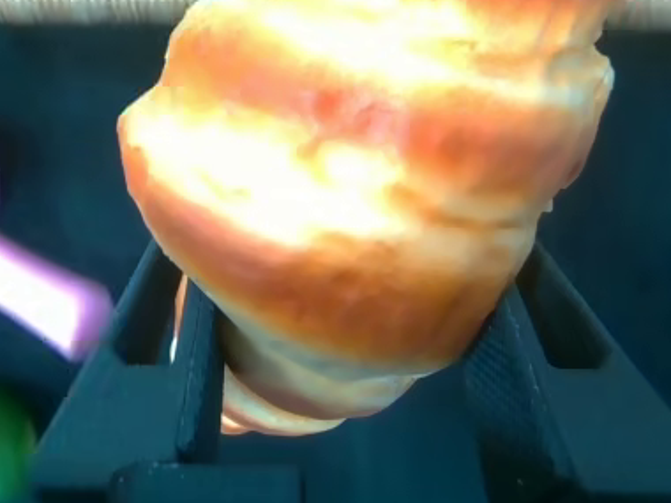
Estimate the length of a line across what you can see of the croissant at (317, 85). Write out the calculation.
Actual size ≈ 5.5 cm
Edges: (193, 7), (535, 223)
Size in the image = √((535 - 193)² + (223 - 7)²) = 404 px
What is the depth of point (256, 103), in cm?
7.3
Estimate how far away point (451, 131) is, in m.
0.066
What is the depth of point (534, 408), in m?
0.070
